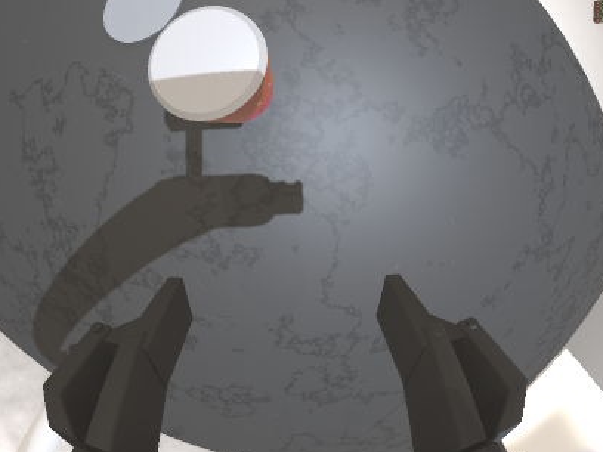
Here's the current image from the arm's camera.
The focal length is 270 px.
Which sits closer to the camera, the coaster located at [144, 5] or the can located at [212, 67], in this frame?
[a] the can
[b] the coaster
a
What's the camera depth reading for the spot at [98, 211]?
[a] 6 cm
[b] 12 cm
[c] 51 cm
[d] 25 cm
d
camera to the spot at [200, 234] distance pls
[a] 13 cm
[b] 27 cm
b
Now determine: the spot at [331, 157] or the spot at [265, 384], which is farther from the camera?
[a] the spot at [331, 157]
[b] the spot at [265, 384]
b
